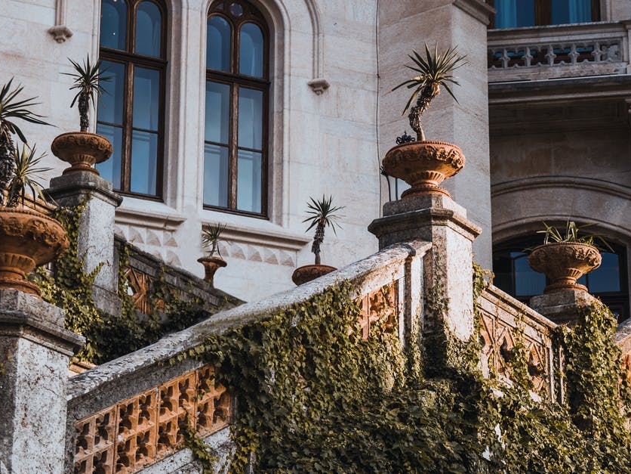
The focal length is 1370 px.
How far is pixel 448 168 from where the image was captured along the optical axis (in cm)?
1038

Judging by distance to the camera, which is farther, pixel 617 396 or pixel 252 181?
pixel 252 181

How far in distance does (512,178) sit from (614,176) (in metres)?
1.40

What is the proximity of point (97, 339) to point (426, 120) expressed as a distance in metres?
7.80

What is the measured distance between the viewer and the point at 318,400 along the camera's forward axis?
8751mm

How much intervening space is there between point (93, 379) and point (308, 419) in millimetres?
1735

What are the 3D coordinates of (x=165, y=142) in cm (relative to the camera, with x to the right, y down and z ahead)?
(-186, -117, 1708)

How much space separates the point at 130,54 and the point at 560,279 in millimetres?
7397

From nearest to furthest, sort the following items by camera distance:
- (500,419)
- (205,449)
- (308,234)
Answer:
(205,449) → (500,419) → (308,234)

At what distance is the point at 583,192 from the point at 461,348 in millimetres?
9591

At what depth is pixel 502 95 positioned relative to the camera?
18.5m

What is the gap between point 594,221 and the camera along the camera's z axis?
18.8m

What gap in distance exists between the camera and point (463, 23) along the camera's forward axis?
18.2 meters

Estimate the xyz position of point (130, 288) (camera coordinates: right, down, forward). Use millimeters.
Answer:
(-1681, 466, 12490)

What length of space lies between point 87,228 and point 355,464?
4232 millimetres

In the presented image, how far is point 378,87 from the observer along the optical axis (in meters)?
18.2

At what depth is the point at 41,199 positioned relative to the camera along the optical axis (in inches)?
466

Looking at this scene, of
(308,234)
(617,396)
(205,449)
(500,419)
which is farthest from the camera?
(308,234)

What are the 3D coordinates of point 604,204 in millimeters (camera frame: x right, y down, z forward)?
(3989, -447, 18859)

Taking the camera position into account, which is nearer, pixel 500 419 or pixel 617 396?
pixel 500 419

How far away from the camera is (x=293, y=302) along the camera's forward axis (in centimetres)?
881

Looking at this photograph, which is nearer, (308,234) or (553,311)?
(553,311)

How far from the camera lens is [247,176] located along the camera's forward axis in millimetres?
17595
